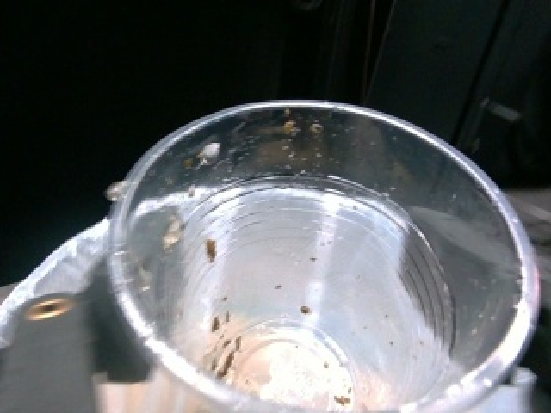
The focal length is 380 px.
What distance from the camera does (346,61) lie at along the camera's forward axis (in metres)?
1.509

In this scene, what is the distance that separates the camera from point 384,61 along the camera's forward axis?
1.507 metres

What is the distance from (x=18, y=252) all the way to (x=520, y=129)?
7.406 feet

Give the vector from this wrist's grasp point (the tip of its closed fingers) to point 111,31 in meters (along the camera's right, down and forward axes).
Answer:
(-0.417, -0.445, 0.804)

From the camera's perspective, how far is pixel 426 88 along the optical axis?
1.476 meters

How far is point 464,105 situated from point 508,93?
0.901 ft

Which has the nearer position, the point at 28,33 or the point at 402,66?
the point at 28,33

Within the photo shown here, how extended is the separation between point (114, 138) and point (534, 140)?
78.49 inches

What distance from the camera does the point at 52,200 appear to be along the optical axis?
1019mm

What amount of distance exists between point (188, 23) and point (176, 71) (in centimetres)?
13.6

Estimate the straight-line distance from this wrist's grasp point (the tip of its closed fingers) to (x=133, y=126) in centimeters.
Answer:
108.1

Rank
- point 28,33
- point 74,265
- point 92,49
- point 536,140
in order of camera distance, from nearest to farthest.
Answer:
point 74,265, point 28,33, point 92,49, point 536,140

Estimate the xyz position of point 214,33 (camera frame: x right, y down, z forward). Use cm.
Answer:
(-18.5, -52.1, 111.6)

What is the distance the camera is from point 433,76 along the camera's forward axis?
1445 mm

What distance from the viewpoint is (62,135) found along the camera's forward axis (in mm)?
958

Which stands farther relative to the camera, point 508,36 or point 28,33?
point 508,36

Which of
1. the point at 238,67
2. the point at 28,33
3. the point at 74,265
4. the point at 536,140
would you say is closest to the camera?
the point at 74,265

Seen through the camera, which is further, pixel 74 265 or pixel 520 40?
pixel 520 40

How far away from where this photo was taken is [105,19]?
894 millimetres

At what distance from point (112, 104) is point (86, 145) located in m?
0.136

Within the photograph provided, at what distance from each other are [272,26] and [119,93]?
22.62 inches

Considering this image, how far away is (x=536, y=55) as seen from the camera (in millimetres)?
1622

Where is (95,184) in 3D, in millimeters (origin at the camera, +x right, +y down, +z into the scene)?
(-532, -63, 1080)

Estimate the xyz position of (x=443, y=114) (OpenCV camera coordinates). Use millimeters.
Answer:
(652, -359, 1483)

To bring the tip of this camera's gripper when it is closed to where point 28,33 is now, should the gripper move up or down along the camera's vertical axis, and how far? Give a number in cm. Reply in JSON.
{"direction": "up", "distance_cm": 39.2}

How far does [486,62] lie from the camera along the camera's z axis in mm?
1369

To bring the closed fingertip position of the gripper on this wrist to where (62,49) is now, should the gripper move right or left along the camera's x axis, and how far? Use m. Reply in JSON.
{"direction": "left", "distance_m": 0.511}
